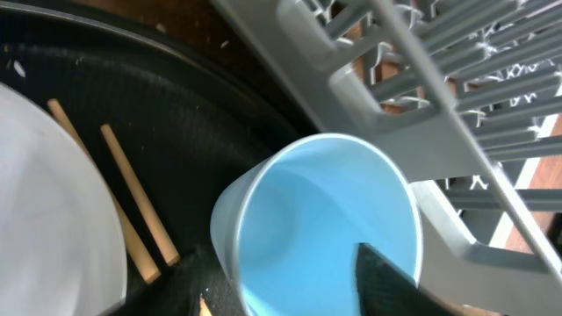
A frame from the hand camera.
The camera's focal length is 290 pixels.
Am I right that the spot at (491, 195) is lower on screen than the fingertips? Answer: No.
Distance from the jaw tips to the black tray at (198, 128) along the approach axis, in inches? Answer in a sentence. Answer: Moving straight along its axis, the tool tip reaches the level of the black tray at (198, 128) after 3.4 in.
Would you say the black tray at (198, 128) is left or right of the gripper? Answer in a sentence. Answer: Aligning the TCP with the black tray at (198, 128) requires a shift to the left.
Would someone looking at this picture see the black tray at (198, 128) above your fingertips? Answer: Yes.
